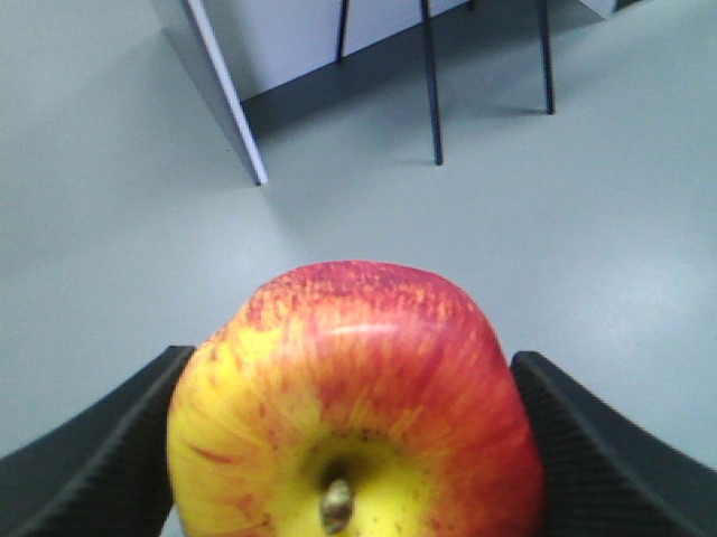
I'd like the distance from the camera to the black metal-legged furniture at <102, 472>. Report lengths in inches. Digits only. 3.1
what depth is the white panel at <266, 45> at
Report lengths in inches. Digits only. 60.4
